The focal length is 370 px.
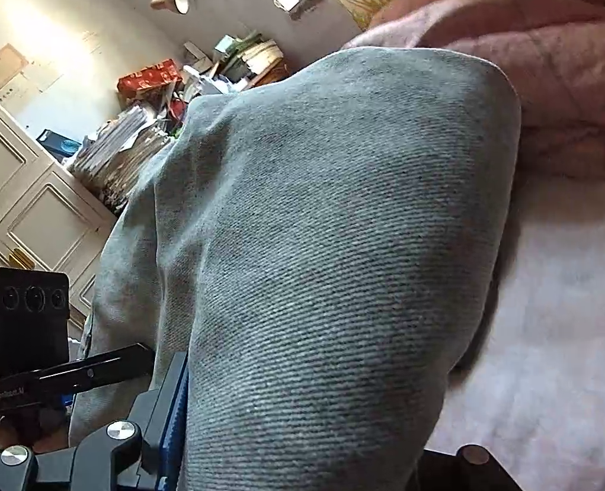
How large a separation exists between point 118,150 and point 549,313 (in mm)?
1158

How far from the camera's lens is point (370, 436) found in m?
0.059

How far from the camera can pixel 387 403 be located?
2.44 inches

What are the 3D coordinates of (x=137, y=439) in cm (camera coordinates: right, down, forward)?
(-3.7, 4.5, 6.9)

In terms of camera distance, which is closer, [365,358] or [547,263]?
[365,358]

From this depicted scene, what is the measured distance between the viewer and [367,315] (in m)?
0.069

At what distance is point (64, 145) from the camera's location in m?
1.225

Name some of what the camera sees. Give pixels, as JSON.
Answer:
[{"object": "pink quilt", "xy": [599, 46]}, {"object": "pants", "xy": [332, 253]}]

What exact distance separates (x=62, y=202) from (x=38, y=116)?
0.601 metres

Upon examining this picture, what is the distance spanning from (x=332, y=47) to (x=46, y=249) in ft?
4.129

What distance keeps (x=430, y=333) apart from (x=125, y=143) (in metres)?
1.184

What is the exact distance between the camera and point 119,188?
1.035 meters

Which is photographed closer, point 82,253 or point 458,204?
point 458,204

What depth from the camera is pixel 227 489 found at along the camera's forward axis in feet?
0.203

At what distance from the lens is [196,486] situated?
67mm

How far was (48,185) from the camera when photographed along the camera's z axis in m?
0.978

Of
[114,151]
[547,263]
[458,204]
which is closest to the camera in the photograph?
[458,204]

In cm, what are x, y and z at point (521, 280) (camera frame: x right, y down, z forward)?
(16.6, 2.3, 23.7)
